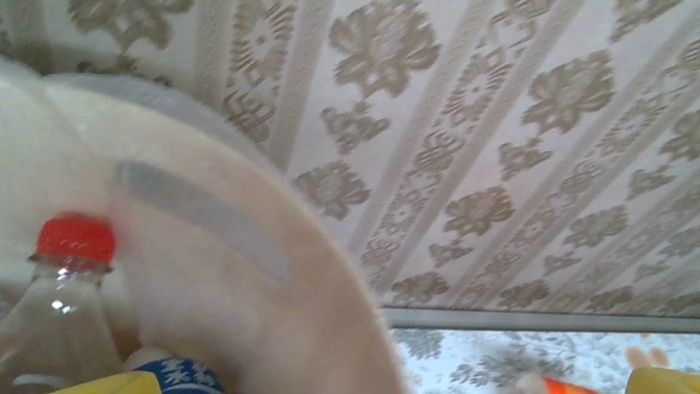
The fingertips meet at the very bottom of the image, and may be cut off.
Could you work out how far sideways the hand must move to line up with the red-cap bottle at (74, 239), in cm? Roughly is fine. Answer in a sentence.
The left/right displacement of the red-cap bottle at (74, 239) relative to the tool tip is 14 centimetres to the left.

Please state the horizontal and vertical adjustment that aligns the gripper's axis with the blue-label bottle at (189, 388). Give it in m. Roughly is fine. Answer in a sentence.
The alignment correction needed for the blue-label bottle at (189, 388) in gripper coordinates is 0.10 metres to the left and 0.10 metres down.

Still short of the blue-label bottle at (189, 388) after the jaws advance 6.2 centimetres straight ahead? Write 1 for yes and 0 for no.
1

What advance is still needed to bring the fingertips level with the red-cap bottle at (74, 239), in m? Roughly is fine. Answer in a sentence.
Measured along the approach axis, the fingertips are short of the red-cap bottle at (74, 239) by 0.11 metres.

